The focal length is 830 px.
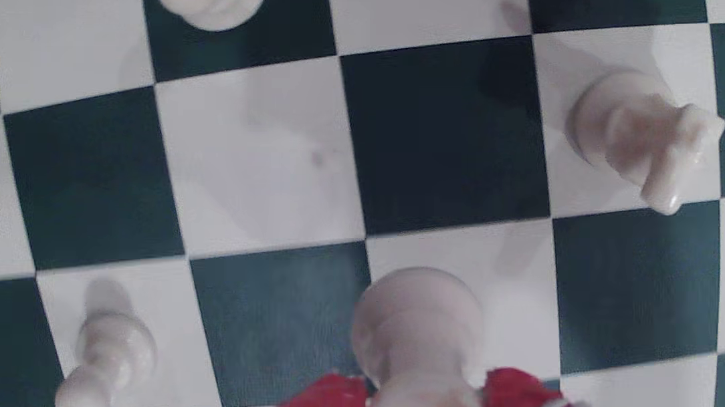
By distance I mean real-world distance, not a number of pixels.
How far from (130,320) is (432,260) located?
0.067 metres

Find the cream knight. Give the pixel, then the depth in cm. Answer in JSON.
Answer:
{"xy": [644, 138], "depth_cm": 13.6}

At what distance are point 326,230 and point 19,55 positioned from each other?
0.077 metres

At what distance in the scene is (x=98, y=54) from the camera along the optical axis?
0.522ft

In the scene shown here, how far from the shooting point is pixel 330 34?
6.17 inches

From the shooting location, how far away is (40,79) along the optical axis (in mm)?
161

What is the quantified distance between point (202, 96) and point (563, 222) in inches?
3.03

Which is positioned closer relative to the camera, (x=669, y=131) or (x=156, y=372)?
(x=669, y=131)

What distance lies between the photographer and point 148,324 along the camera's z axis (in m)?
0.174

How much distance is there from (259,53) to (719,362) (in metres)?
0.122

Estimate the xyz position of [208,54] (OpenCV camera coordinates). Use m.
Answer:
(-0.031, -0.030, 0.159)

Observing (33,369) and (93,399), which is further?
(33,369)

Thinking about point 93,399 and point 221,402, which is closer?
point 93,399

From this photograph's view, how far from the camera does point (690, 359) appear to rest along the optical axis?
0.563 feet

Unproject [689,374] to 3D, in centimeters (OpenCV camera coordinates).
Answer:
(7.4, 3.9, 17.3)

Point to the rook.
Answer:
[419, 381]

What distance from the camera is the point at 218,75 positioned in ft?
0.524

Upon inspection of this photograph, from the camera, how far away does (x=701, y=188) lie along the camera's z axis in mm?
161

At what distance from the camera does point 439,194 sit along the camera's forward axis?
164mm
